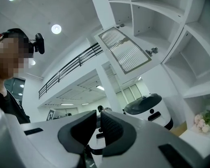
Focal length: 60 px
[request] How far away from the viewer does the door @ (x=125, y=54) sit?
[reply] 0.43 m.
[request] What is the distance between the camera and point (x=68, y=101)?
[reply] 4.42 m.
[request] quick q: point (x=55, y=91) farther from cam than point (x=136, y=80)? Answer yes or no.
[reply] No.
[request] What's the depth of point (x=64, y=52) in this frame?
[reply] 3.32 m.
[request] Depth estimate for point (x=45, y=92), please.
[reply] 3.22 m.
